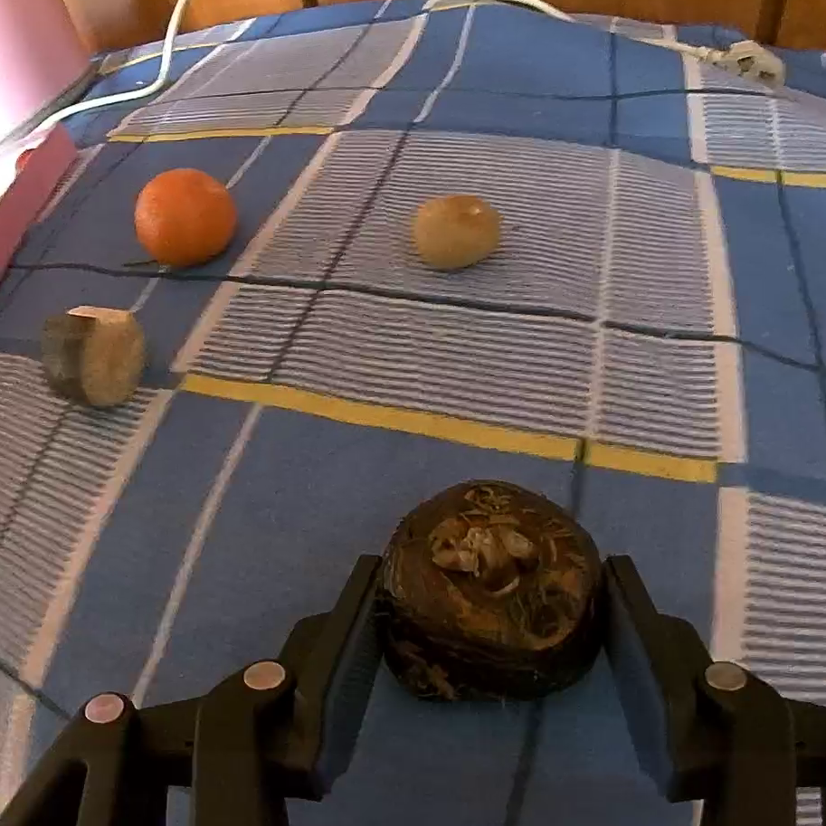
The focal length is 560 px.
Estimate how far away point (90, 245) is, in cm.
20.3
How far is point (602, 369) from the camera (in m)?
0.159
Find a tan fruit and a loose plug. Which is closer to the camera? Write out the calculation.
Tan fruit: at (455, 231), depth ≈ 17.1 cm
Loose plug: at (754, 60), depth ≈ 24.9 cm
Depths: 17.1 < 24.9
Closer to the camera: tan fruit
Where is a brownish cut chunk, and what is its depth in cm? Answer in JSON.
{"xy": [93, 354], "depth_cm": 13.5}
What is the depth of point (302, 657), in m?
0.080
